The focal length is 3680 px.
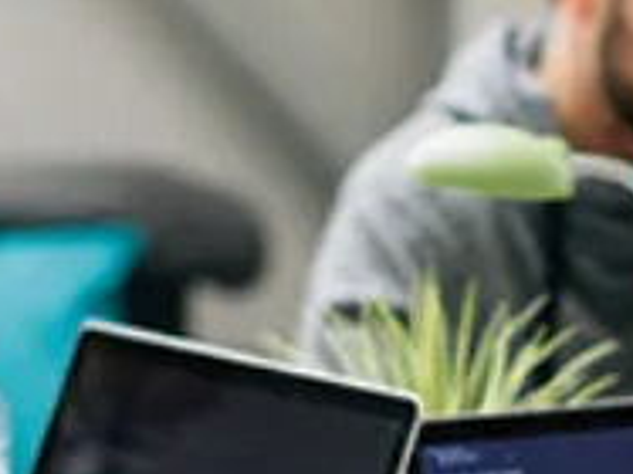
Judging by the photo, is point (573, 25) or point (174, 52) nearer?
point (573, 25)

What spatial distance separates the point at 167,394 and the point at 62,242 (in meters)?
2.16

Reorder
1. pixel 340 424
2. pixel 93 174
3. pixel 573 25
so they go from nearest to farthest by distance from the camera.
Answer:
pixel 340 424
pixel 573 25
pixel 93 174

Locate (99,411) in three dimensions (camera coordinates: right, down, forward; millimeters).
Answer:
(-166, 134, 2842)

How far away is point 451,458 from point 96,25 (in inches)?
112

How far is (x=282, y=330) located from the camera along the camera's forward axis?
18.2 feet

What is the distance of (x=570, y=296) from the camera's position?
396 cm

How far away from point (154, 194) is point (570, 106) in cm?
122

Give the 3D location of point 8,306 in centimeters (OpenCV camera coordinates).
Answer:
(-40, 9, 483)

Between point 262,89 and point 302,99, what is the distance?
6 cm

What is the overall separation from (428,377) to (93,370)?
30 centimetres

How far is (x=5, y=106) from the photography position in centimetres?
535

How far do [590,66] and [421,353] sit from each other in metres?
1.04

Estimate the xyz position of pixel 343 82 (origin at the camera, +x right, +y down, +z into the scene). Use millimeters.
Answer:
(42, -234, 5619)

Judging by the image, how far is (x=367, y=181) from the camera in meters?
3.95

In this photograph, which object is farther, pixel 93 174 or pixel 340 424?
pixel 93 174

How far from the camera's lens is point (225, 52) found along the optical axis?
551 cm

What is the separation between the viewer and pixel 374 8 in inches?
223

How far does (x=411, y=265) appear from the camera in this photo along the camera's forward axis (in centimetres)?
391

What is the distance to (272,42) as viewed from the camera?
18.0ft

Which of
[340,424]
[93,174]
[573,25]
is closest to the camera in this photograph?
[340,424]

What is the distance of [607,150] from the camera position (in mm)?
4001
